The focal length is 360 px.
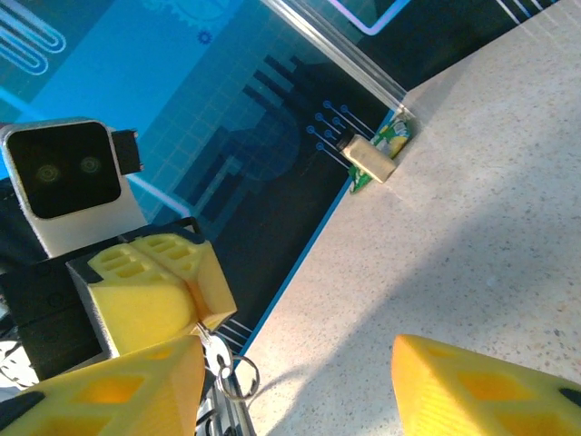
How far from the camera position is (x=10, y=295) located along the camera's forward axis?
5.94 inches

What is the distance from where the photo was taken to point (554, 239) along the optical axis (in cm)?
26.9

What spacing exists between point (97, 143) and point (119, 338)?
0.098m

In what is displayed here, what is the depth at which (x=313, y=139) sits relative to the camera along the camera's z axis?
2.666 ft

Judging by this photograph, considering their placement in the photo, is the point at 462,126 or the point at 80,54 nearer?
the point at 462,126

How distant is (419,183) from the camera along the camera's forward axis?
19.84 inches

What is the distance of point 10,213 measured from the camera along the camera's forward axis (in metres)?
0.215

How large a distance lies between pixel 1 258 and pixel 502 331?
341 mm

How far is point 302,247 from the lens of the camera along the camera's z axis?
806mm

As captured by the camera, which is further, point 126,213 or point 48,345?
point 126,213

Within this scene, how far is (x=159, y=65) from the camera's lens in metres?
0.718

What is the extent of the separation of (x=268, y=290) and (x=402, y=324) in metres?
0.459

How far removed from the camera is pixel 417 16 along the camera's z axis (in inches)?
25.48

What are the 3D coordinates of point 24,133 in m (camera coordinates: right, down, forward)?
(-0.114, -0.038, 0.151)

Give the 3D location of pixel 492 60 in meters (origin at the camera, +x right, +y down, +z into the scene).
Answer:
(0.305, -0.245, 0.535)

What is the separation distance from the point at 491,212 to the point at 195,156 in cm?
57.3

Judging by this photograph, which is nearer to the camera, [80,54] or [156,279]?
[156,279]
